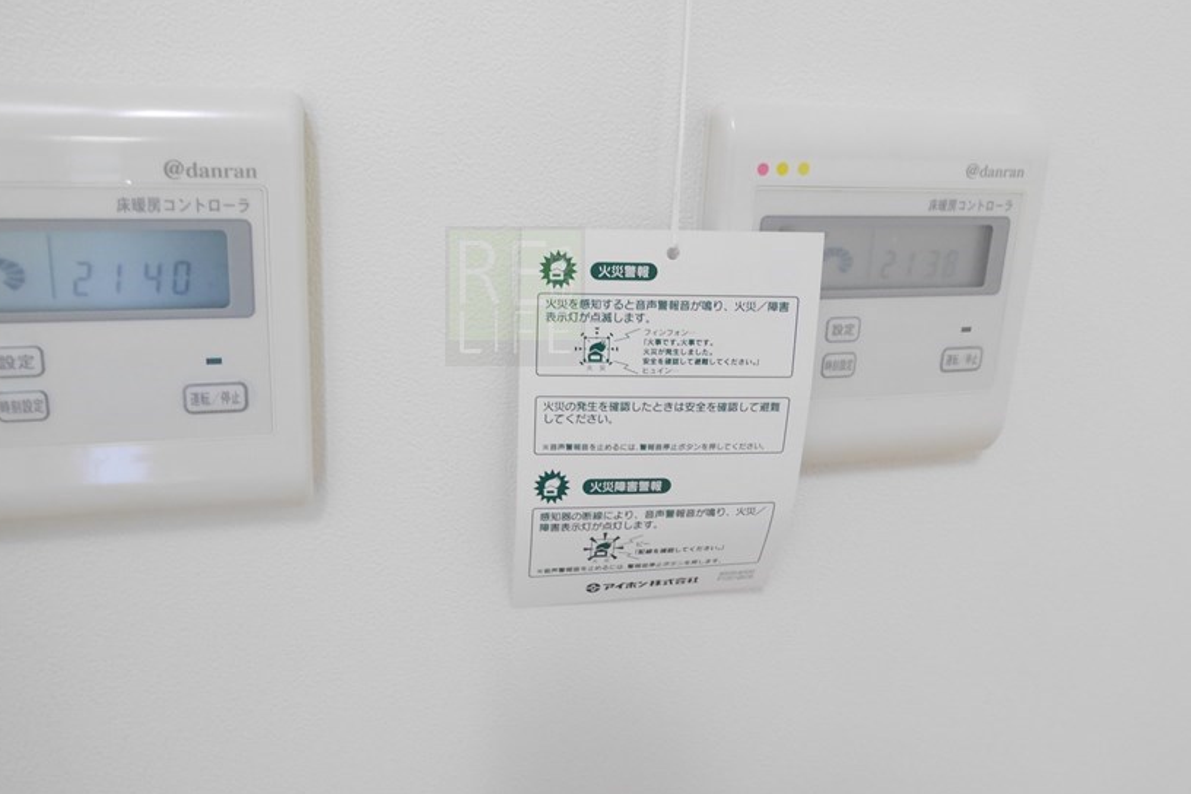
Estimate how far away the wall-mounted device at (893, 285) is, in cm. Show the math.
Edge pixels: (873, 108), (873, 464)
Physical span: about 12.3 cm
Span in pixels = 464 - 108 = 356 px
Focal length: about 760 px
Distance from the camera = focal length * physical span / span in pixels = 760 * 12.3 / 356 = 26.3 cm
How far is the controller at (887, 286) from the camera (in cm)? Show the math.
Edge pixels: (869, 107), (869, 464)
Physical span: about 12.4 cm
Span in pixels = 464 - 107 = 357 px
Distance from the camera = focal length * physical span / span in pixels = 760 * 12.4 / 357 = 26.4 cm
